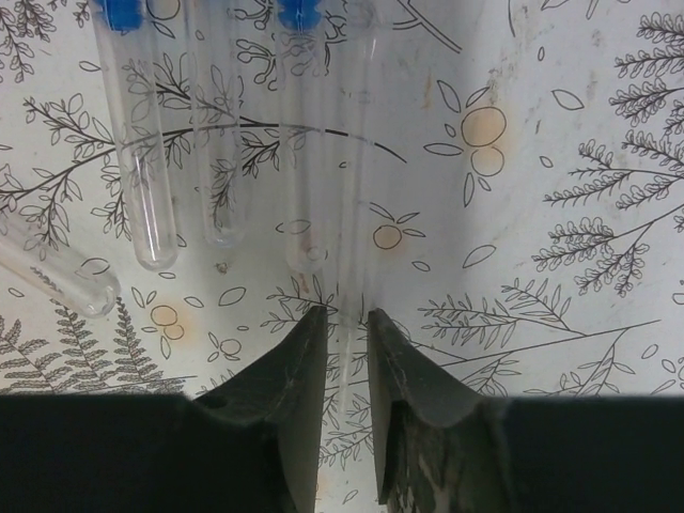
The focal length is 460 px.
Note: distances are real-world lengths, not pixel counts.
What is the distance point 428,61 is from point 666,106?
69mm

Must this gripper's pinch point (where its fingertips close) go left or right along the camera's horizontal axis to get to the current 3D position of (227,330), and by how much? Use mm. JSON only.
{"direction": "left", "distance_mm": 40}

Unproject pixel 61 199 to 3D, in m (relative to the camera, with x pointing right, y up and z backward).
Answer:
(-0.086, 0.018, -0.143)

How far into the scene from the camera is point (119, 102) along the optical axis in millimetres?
133

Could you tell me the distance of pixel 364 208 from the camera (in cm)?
14.1

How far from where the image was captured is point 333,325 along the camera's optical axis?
154 mm

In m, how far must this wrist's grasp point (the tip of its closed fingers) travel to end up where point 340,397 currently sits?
0.033

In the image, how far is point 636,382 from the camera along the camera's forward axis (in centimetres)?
15.7

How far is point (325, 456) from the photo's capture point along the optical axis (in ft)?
0.563

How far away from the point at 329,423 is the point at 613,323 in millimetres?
103

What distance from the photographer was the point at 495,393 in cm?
16.0

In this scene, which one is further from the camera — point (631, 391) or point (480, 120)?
point (631, 391)

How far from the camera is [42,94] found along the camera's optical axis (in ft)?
0.436

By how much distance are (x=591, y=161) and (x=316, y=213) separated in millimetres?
83

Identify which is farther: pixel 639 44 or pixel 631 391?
pixel 631 391

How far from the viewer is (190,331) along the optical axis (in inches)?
6.14

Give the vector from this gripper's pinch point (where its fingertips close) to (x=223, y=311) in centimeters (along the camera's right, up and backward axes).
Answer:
(-4.1, 0.2, -0.4)

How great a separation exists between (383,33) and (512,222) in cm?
6.7

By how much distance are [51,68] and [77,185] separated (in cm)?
3.3

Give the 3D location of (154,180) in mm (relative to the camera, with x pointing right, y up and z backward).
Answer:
(-56, 23, -140)

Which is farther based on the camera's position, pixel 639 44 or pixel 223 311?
pixel 223 311

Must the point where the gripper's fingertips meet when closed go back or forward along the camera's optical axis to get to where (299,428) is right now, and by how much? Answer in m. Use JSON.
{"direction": "back", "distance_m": 0.076}

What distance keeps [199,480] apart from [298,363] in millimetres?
58

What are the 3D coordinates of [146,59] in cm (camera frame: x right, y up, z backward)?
(-5.4, 5.5, -12.9)

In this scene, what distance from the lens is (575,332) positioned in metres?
0.152
